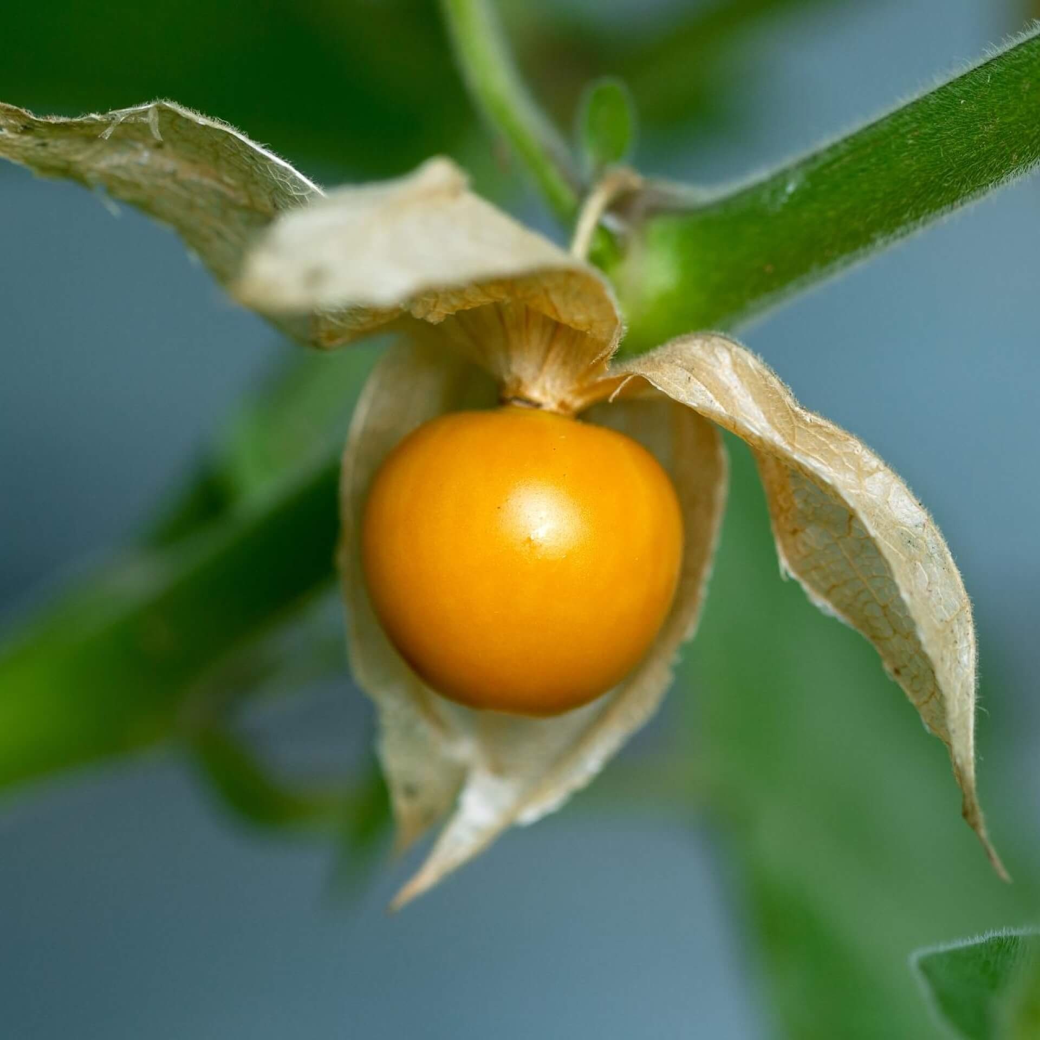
how wide the round orange fruit is?
A. 3.0 centimeters B. 1.8 centimeters
B. 1.8 centimeters
how wide the papery husk at 494,740 is?
A. 3.9 centimeters B. 2.0 centimeters
B. 2.0 centimeters
How far back from the lens is the round orange fruit?
A. 18.1 centimeters B. 45.7 centimeters C. 28.7 centimeters D. 11.4 centimeters
D. 11.4 centimeters
